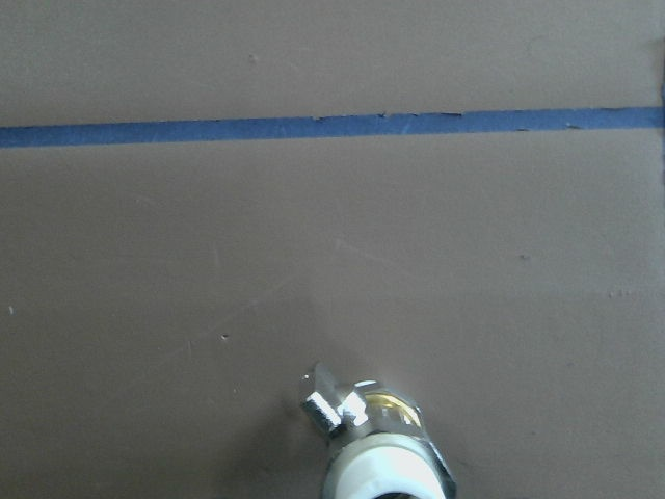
Input: What's the depth to the point at (x=204, y=150)?
1: 228 millimetres
2: 162 millimetres
3: 452 millimetres
4: 321 millimetres
Output: 1
Input: How far does the camera sit from the point at (x=1, y=220)?
1: 484 millimetres
2: 107 millimetres
3: 50 millimetres
4: 228 millimetres
Output: 4
Input: What distance is the point at (x=502, y=297) from the camera at?
1: 226 millimetres
2: 463 millimetres
3: 110 millimetres
4: 949 millimetres
Output: 1
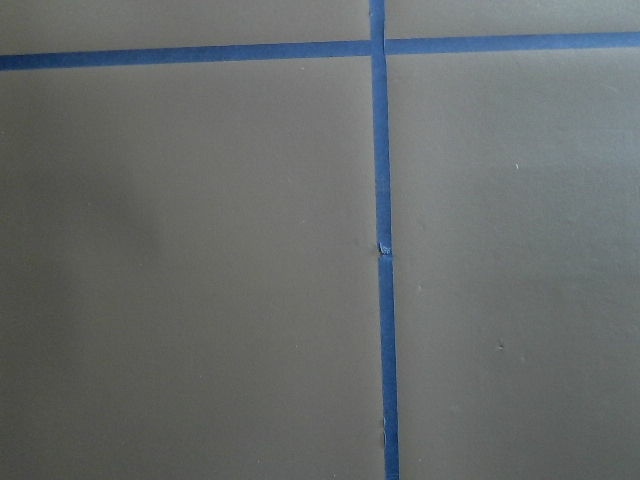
Input: What's the depth to the point at (x=522, y=96)?
1: 308 millimetres
2: 98 millimetres
3: 143 millimetres
4: 210 millimetres
Output: 1
Input: How far does the camera sit from the point at (x=70, y=449)?
1: 319 millimetres
2: 587 millimetres
Output: 1
Input: What distance is the point at (x=599, y=429) from the camera at?
1: 160 millimetres
2: 39 millimetres
3: 79 millimetres
4: 324 millimetres
Output: 4
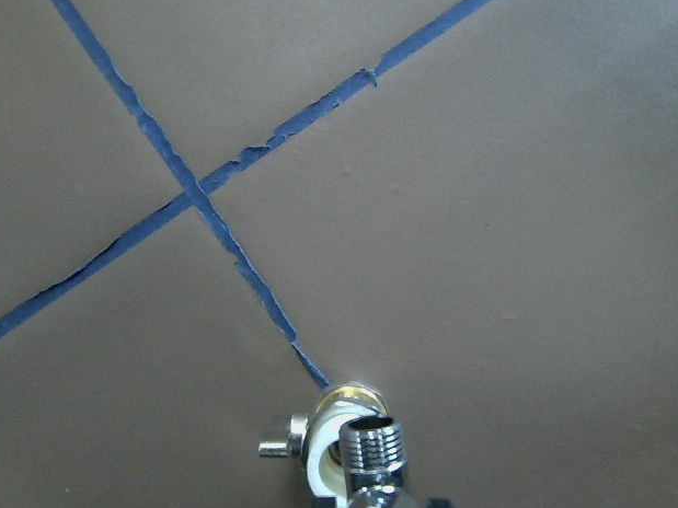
Input: What's the depth to the point at (x=632, y=199)?
1: 93 millimetres
2: 295 millimetres
3: 525 millimetres
4: 166 millimetres
Output: 2
Input: How far does the camera sit from the point at (x=577, y=463)?
1: 197 millimetres
2: 408 millimetres
3: 283 millimetres
4: 137 millimetres
Output: 3
Input: What distance is the point at (x=42, y=94) from the camera at?
1: 125 millimetres
2: 196 millimetres
3: 308 millimetres
Output: 3
